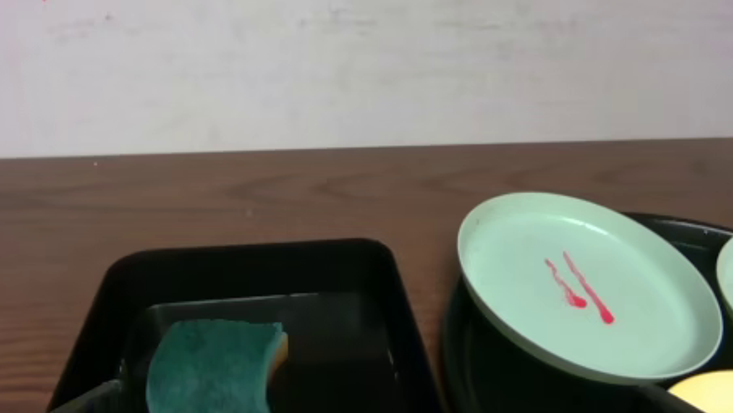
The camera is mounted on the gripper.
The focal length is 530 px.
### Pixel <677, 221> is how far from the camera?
About 448 millimeters.

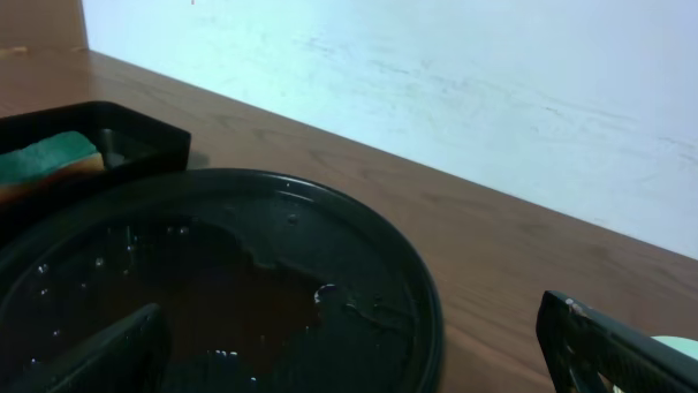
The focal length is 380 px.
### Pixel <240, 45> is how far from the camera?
About 704 millimeters.

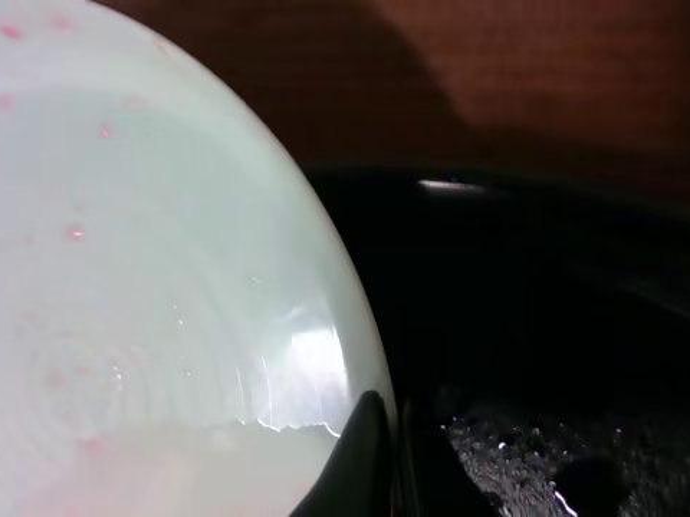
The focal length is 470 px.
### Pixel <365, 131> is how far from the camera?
About 129 millimeters.

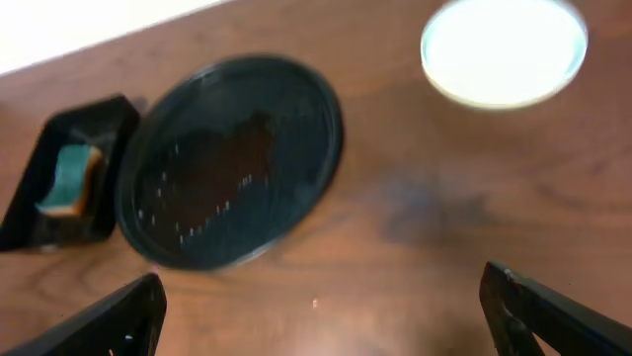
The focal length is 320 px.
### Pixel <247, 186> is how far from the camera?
About 441 millimeters.

